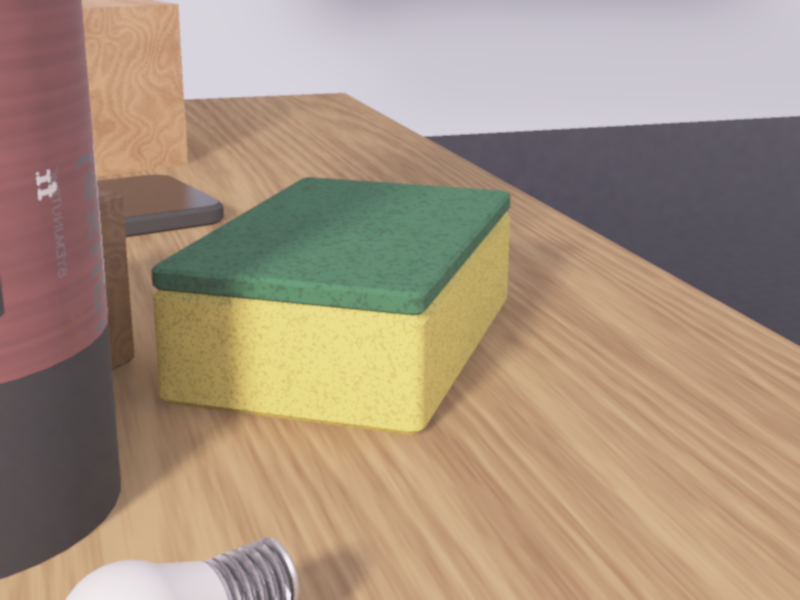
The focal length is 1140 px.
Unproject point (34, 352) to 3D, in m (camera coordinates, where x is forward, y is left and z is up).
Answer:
(0.215, 0.069, -0.010)

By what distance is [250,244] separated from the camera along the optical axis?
1.012 feet

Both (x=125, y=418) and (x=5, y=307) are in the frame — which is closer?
(x=5, y=307)

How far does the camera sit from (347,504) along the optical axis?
25.0 centimetres

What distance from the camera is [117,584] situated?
17.9 cm

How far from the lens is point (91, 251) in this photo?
0.23 metres

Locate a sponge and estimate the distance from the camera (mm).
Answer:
(334, 303), 276 mm

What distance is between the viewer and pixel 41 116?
20.7 centimetres

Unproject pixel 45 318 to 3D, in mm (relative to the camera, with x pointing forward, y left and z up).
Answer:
(216, 67, -4)

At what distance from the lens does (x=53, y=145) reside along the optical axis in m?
0.21

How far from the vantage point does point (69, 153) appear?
0.22 metres

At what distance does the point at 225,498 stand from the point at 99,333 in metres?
0.05

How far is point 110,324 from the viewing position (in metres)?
0.32

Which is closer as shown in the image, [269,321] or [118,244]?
[269,321]

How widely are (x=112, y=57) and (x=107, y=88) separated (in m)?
0.01

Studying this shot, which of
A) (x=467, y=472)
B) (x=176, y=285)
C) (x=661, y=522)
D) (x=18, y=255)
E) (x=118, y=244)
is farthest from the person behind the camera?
(x=118, y=244)

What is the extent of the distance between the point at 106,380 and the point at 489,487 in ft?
0.29

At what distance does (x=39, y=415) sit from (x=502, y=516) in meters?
0.10
